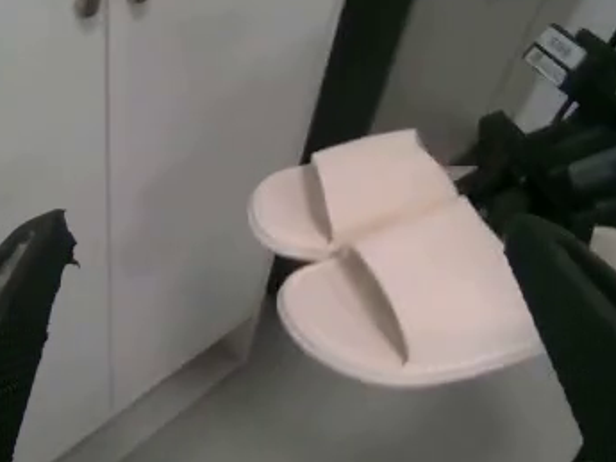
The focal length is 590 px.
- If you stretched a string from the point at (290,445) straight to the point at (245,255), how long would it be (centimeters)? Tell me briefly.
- Around 35.4 cm, point to point.
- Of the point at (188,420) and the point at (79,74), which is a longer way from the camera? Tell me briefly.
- The point at (188,420).
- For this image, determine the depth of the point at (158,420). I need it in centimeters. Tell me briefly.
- Around 65.5 cm.
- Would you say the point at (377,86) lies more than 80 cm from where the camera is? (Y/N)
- N
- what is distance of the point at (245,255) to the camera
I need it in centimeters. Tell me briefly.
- Approximately 57.3 cm.
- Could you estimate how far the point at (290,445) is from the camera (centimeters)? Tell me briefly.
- Close to 79.4 cm.
